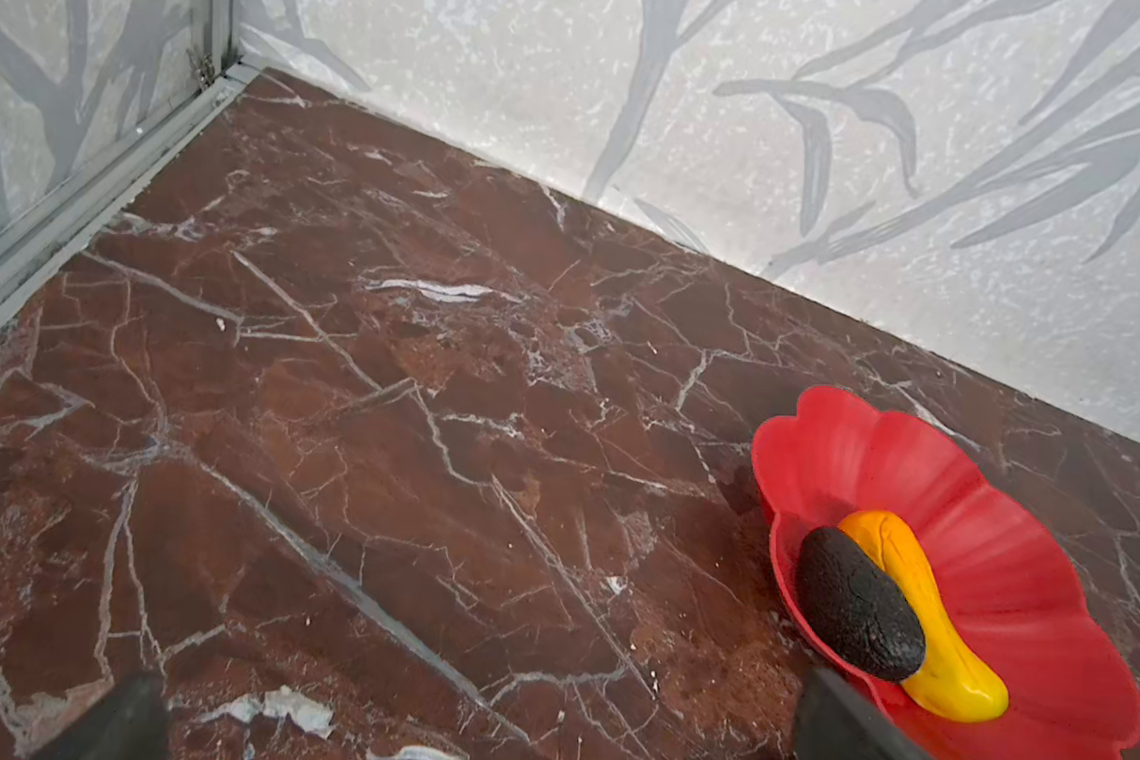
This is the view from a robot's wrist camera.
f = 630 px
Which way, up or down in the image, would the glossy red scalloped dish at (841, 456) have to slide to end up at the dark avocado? down
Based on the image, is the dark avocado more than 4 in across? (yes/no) no
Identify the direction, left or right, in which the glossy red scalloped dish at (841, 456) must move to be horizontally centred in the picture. left
